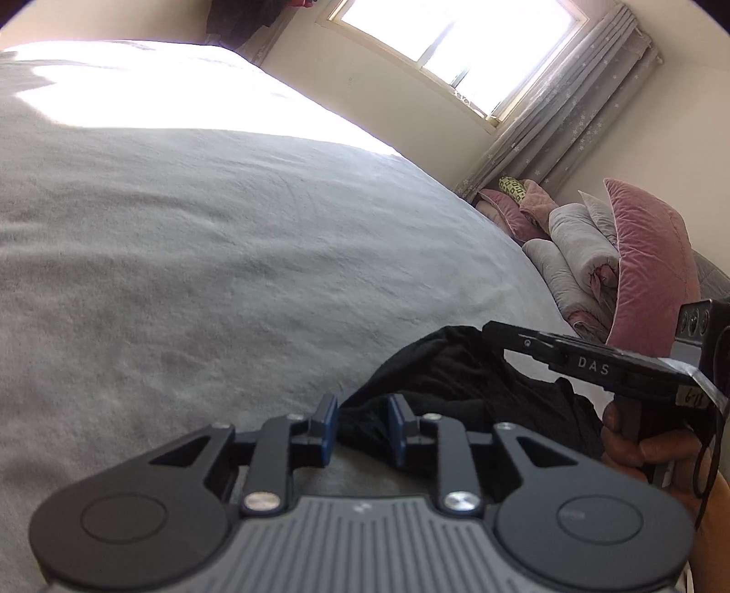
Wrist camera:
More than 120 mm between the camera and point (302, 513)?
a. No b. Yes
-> a. No
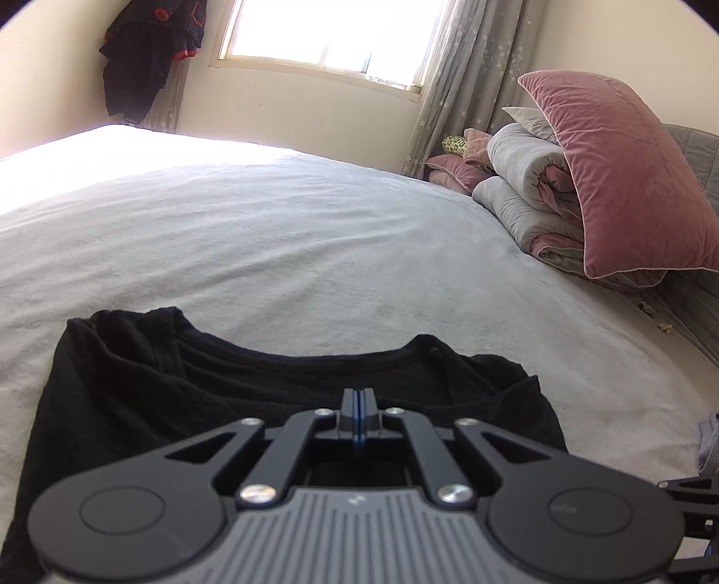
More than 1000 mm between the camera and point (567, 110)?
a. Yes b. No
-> b. No
